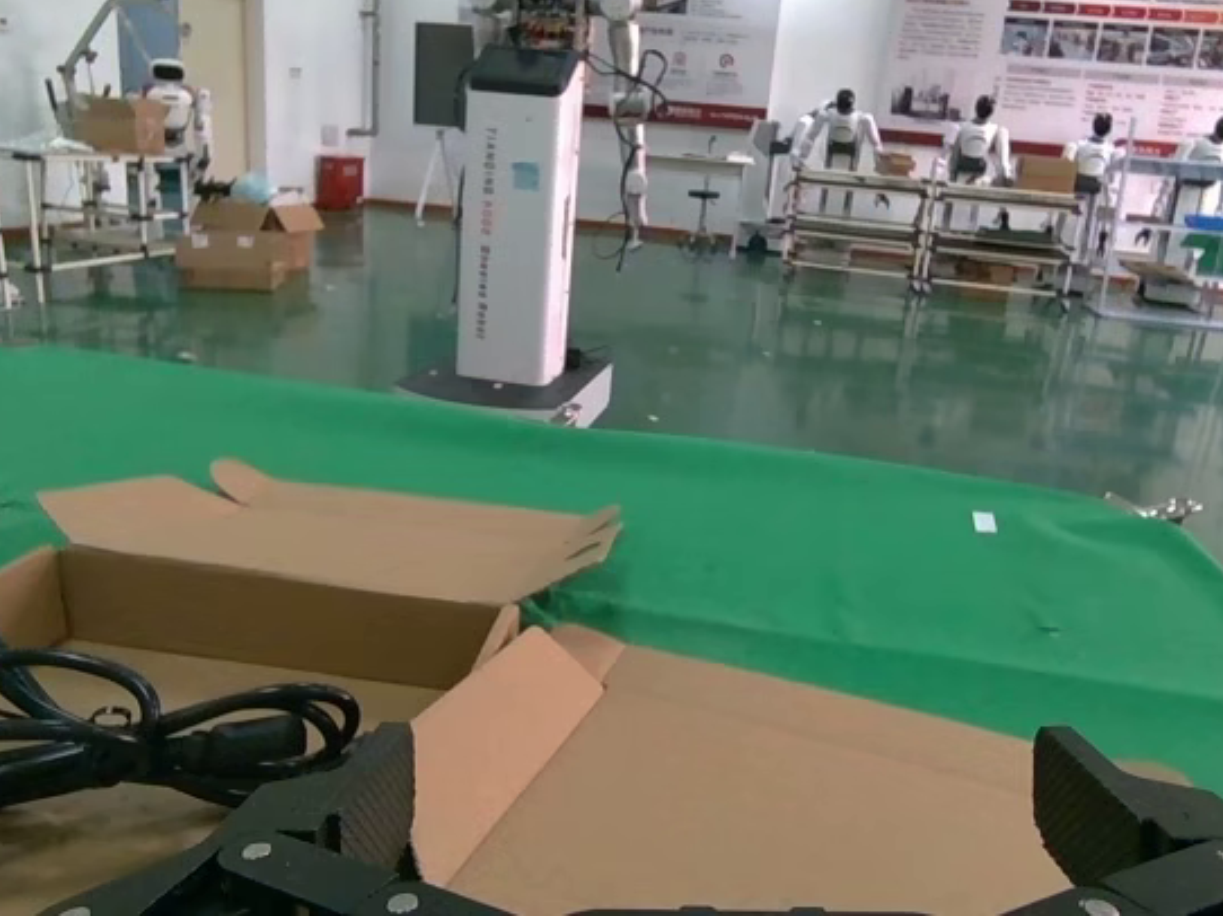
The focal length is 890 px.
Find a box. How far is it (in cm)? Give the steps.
Pixel: (127, 127)
Edge pixels: (120, 98), (120, 154)
Apparent size = 154 - 98 = 56 px
Physical size ≈ 28.7 cm
Depth = focal length * physical size / apparent size = 890 * 28.7 / 56 = 456.1 cm
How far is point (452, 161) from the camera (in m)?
6.730
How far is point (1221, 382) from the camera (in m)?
4.311
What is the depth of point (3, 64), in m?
4.547
